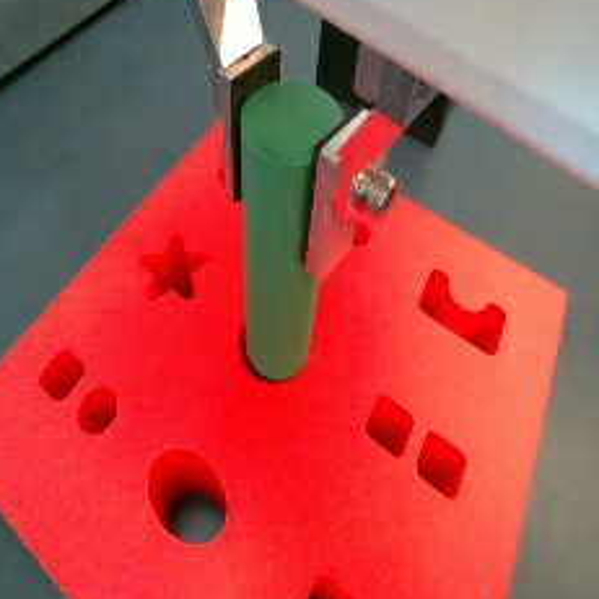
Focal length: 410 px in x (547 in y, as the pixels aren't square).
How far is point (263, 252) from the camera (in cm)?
14.4
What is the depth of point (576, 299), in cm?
28.0
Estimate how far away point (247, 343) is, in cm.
19.0
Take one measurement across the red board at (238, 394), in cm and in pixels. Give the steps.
Actual size ≈ 24.9 cm
Edge pixels: (13, 349), (534, 454)
Size in the image = √((534 - 13)² + (454 - 349)²) = 531 px
